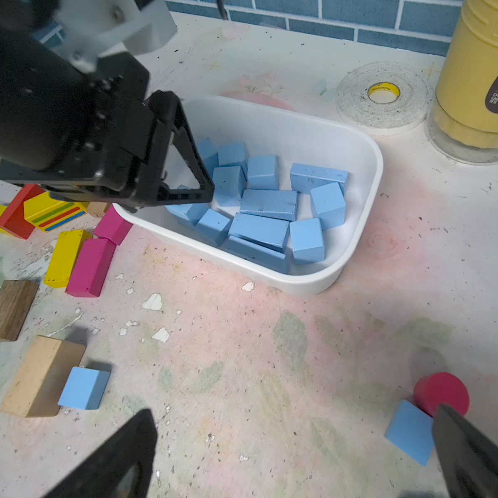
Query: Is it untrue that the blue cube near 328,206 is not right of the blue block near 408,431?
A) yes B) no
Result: B
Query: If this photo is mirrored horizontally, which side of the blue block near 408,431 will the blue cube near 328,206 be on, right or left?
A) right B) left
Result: A
